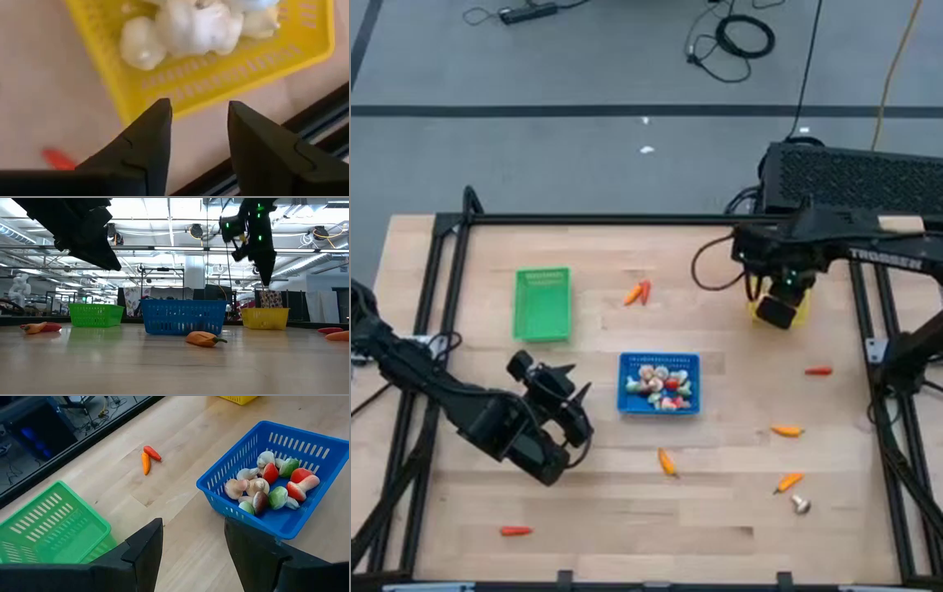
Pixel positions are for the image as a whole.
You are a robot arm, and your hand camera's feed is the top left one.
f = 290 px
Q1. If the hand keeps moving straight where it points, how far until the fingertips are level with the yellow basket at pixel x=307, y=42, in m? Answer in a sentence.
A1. In the pointing direction, the distance still to close between the jaws and the yellow basket at pixel x=307, y=42 is 0.111 meters.

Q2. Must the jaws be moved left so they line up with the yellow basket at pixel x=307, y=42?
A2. no

